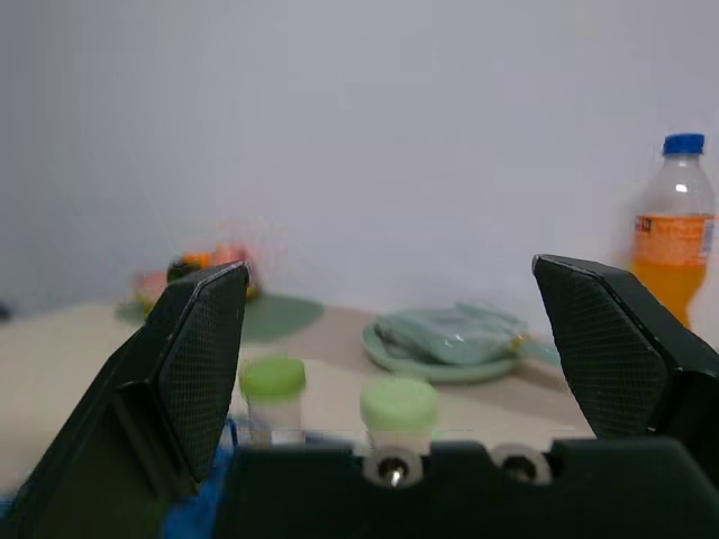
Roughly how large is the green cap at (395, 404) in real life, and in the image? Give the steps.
Real size ≈ 3.3 cm
Endpoints: (361, 404), (437, 404)
Size in the image = 437 − 361 = 76 px
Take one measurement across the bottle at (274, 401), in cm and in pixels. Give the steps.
Real size ≈ 2.6 cm
Endpoints: (247, 401), (300, 401)
Size in the image = 300 − 247 = 53 px
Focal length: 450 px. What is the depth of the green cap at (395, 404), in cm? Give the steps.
Distance = focal length × real size ÷ size in the image = 450 × 3.3 ÷ 76 = 19.5 cm
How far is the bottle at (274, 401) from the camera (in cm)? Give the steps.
Distance = focal length × real size ÷ size in the image = 450 × 2.6 ÷ 53 = 22.1 cm
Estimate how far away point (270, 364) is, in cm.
23.5
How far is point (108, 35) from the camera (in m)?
0.833
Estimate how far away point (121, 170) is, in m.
0.877
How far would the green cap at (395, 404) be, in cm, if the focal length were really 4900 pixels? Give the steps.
Distance = focal length × real size ÷ size in the image = 4900 × 3.3 ÷ 76 = 212.8 cm
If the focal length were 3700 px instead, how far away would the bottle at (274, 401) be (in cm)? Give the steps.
Distance = focal length × real size ÷ size in the image = 3700 × 2.6 ÷ 53 = 181.5 cm
